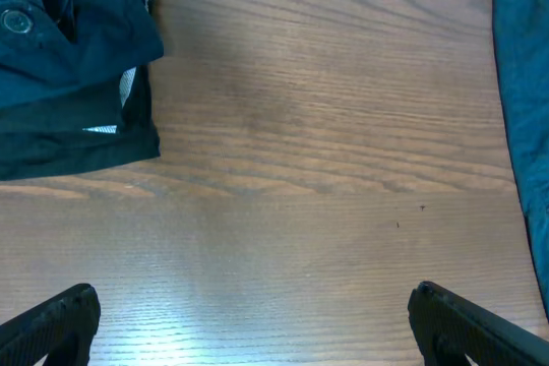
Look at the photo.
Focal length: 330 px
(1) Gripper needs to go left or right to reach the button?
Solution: left
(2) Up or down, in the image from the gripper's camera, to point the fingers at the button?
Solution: up
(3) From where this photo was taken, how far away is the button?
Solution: roughly 21.3 centimetres
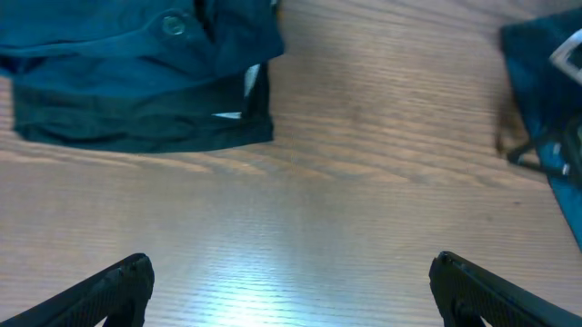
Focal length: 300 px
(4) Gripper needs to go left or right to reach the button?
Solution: left
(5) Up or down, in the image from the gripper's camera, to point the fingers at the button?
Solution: up
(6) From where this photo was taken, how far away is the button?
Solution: roughly 23.5 centimetres
